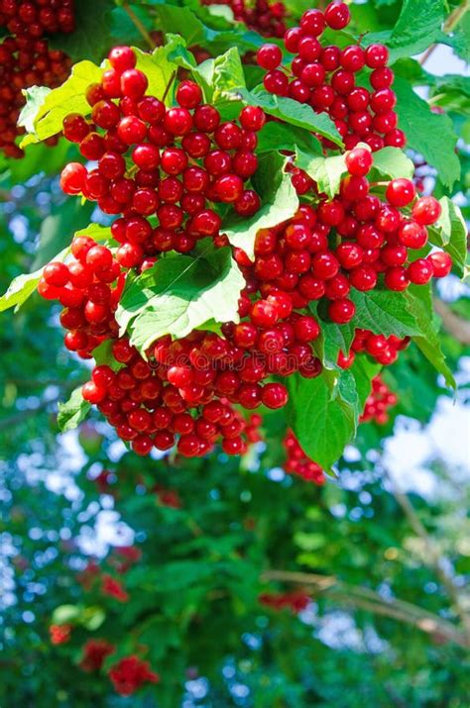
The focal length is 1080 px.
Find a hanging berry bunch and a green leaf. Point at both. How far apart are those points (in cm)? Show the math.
Hanging berry bunch: at (160, 162), depth ≈ 39.5 cm
Green leaf: at (180, 296), depth ≈ 37.5 cm
Gap in the image plane ≈ 5.1 cm
Depth gap = 39.5 − 37.5 = 2.0 cm
Distance = √(gap in the image plane² + depth gap²) = √(5.1² + 2.0²) = 5.5 cm
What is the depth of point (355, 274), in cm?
41.2
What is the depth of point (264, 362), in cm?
40.3
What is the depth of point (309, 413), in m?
0.478
